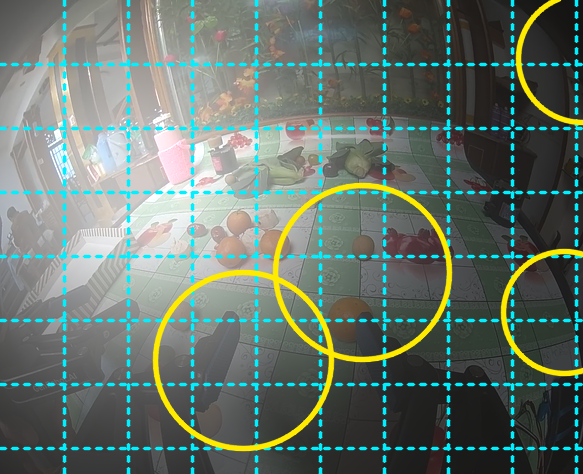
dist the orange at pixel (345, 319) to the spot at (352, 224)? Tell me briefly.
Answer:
I get 149 mm.
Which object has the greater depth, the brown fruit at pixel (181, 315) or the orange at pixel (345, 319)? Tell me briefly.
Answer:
The brown fruit is deeper.
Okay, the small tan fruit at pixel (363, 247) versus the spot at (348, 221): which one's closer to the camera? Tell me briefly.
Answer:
Should be the small tan fruit at pixel (363, 247).
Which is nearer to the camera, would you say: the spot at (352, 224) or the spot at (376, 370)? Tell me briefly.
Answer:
the spot at (376, 370)
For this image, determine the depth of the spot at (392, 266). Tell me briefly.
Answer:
Depth: 210 mm.
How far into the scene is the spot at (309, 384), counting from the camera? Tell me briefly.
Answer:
Somewhere near 141 mm.
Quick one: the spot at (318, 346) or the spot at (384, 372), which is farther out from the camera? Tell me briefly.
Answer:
I'd go with the spot at (318, 346).
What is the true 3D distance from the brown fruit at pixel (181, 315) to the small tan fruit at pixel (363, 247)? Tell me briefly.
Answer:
About 181 mm.
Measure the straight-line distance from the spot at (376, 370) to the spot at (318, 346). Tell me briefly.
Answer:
Roughly 87 mm in a straight line.
